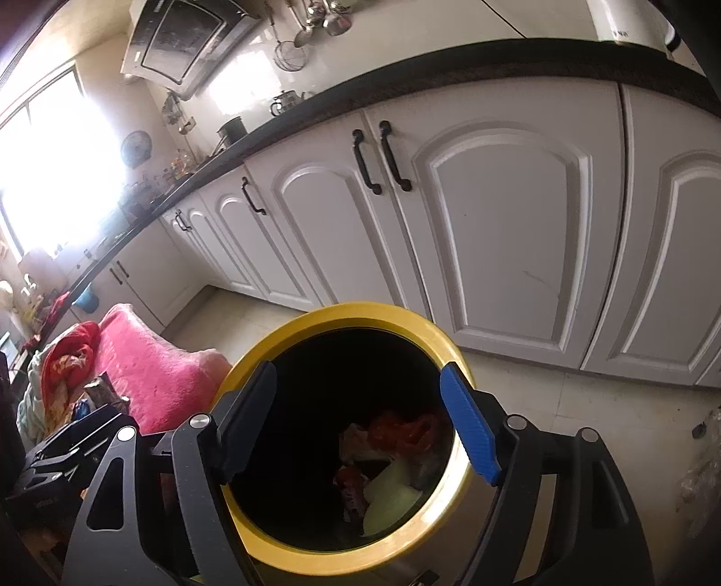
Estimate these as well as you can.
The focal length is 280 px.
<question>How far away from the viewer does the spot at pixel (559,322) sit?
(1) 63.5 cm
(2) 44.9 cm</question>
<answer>2</answer>
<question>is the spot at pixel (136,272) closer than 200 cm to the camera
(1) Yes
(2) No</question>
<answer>1</answer>
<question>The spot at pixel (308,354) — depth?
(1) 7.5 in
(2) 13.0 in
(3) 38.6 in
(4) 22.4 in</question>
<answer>2</answer>
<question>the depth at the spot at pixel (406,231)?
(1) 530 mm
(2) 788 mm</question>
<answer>1</answer>
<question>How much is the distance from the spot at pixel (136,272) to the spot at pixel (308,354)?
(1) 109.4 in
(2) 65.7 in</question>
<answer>2</answer>
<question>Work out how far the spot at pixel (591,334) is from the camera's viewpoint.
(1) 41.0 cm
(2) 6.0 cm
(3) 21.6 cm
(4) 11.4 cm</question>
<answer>1</answer>
